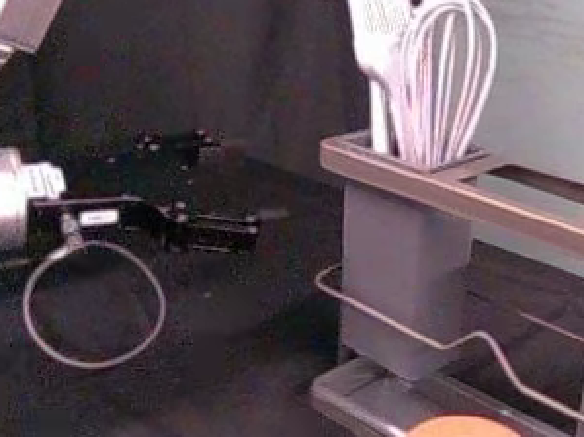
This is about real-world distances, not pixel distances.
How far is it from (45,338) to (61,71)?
1.416ft

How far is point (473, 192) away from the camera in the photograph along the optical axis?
33.2 cm

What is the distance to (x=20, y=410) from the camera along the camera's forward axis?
18.28 inches

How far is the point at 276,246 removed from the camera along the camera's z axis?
650 millimetres

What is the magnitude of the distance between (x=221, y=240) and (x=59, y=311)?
0.546 ft

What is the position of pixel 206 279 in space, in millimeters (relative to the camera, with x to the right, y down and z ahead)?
(-63, 46, 595)

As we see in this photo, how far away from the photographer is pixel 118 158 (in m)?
0.488

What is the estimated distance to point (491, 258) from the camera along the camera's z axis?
0.643 meters

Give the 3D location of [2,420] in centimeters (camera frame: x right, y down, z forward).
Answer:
(-16.1, 11.4, 45.7)

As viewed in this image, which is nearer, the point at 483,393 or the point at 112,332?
the point at 483,393

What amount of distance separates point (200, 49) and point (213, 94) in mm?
59

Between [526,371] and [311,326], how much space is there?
0.146m

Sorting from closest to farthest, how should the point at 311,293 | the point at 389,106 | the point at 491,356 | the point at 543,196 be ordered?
the point at 543,196
the point at 389,106
the point at 491,356
the point at 311,293

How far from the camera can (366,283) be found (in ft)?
1.333

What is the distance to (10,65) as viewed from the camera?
0.835 meters

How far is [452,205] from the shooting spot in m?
0.338

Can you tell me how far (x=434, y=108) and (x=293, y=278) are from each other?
250 millimetres

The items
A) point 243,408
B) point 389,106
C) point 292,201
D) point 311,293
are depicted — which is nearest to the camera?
point 389,106

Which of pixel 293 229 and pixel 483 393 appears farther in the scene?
pixel 293 229

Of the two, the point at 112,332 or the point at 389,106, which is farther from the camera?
the point at 112,332

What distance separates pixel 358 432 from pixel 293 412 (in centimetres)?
4.1

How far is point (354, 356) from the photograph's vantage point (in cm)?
49.1

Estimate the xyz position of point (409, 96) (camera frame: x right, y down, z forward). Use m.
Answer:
(0.058, -0.060, 0.372)
